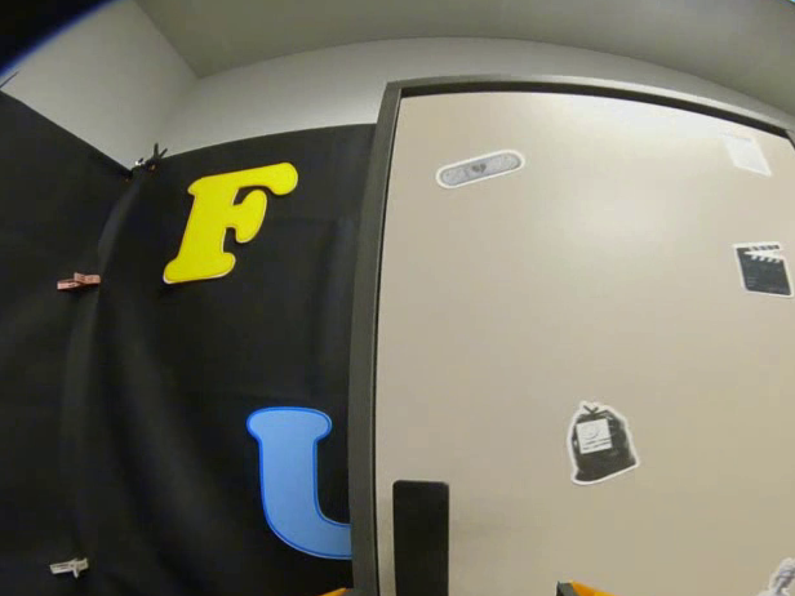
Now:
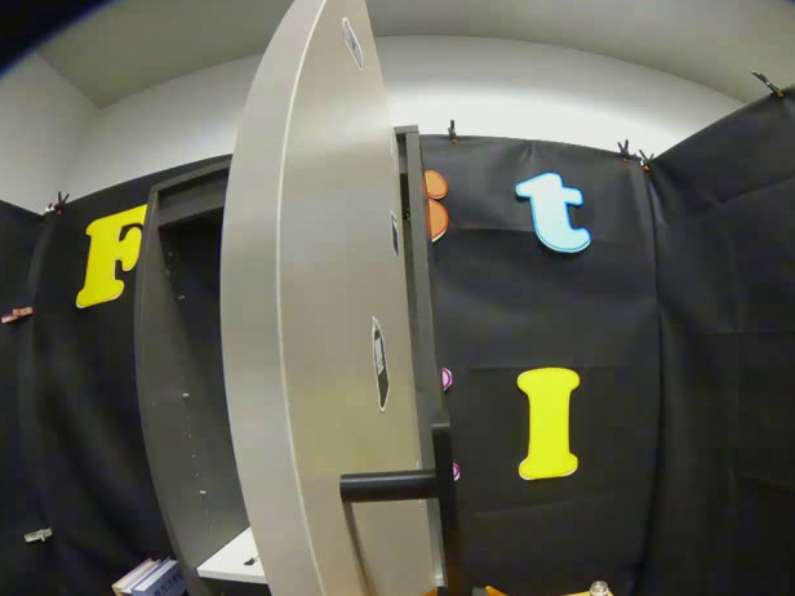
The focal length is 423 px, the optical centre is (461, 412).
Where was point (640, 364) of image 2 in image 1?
out of view
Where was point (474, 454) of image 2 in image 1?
hidden
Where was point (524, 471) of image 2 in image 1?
hidden
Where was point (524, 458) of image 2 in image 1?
hidden
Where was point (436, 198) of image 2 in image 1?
hidden
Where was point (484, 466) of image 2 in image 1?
hidden
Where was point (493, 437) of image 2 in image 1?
hidden
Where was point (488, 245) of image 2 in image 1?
hidden
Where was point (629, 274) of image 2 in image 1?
out of view
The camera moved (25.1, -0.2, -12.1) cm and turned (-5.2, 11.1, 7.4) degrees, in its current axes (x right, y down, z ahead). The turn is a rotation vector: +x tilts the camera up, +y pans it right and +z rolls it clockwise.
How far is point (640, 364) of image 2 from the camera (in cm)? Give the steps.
Same point in image 1: out of view, so can't triangulate
Depth by eye ~ 104.3 cm
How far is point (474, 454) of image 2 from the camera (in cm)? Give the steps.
Same point in image 1: hidden, so can't triangulate
Depth by eye ~ 102.8 cm
